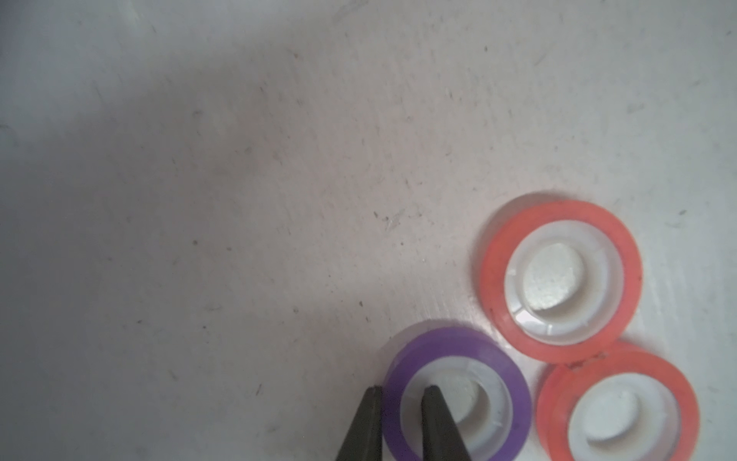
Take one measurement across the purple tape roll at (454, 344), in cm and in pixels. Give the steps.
Real size: about 5.0 cm
Edge pixels: (382, 393), (529, 393)
Apparent size = 529 - 382 = 147 px
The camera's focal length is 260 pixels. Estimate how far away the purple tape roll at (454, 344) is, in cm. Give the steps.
Distance from the camera = focal length * real size / apparent size = 260 * 5.0 / 147 = 8.8 cm
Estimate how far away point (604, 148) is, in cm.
8.7
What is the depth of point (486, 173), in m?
0.089
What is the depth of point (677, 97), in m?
0.086
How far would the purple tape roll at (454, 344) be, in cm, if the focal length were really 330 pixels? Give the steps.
Distance from the camera = focal length * real size / apparent size = 330 * 5.0 / 147 = 11.2 cm
